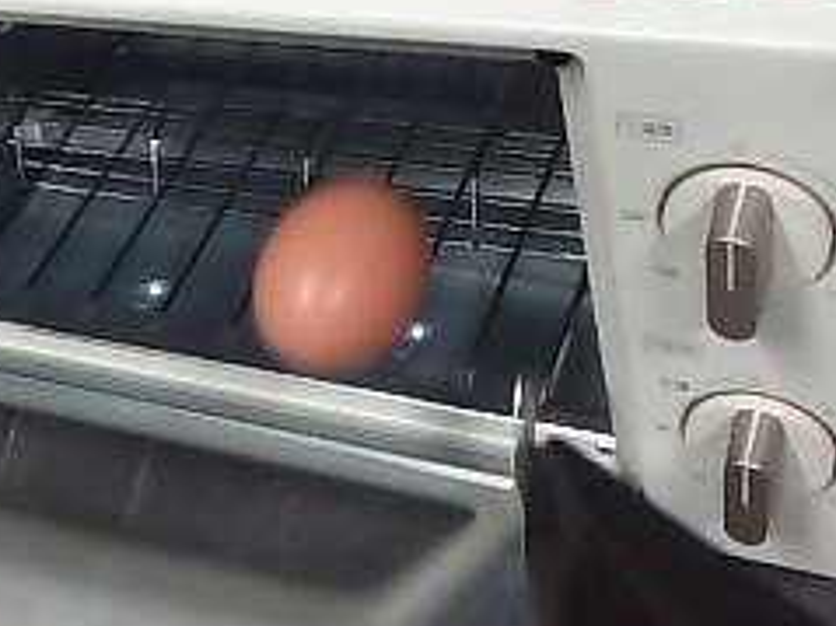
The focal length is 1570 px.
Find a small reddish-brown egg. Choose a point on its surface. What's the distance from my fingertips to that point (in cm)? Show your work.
Where the fingertips would meet: pixel (208, 496), depth ≈ 12.3 cm
Small reddish-brown egg: pixel (341, 274), depth ≈ 44.0 cm
Ahead = object depth - fingertip depth = 44.0 - 12.3 = 31.7 cm
Right of the fingertips ≈ 4.0 cm
Down from the fingertips ≈ 1.4 cm
Straight-line distance = √(ahead² + right² + down²) = √(31.7² + 4.0² + 1.4²) = 32.0 cm
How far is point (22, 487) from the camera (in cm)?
54.0
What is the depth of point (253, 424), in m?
0.499
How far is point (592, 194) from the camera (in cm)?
35.9
